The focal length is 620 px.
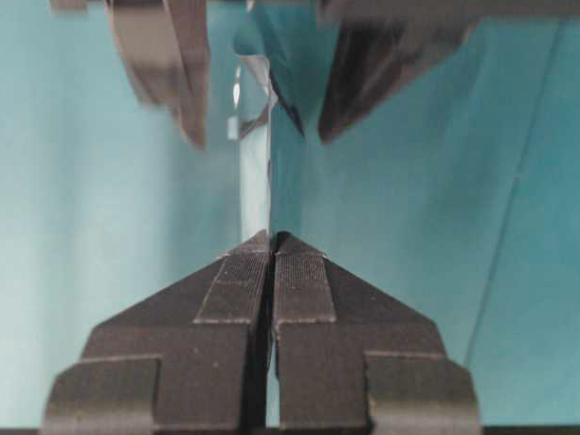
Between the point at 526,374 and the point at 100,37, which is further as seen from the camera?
the point at 526,374

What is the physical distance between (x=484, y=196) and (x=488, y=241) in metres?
0.029

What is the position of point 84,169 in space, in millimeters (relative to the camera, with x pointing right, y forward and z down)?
(-102, 305, -24)

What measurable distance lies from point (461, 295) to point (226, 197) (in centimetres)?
15.4

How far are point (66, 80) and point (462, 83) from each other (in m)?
0.194

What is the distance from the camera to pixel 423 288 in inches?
14.32

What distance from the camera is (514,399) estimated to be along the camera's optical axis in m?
0.406

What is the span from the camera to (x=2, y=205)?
0.307 metres

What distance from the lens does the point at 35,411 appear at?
0.361 meters

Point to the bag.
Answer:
[256,181]

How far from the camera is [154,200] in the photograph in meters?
0.318

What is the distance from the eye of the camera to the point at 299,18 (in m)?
0.286

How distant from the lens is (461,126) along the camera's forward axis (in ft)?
1.070

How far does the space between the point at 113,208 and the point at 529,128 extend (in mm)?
224

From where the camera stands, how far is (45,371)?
352 millimetres

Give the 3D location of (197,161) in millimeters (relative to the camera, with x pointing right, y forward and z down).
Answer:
(-47, 312, -28)

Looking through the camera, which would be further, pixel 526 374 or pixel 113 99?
pixel 526 374
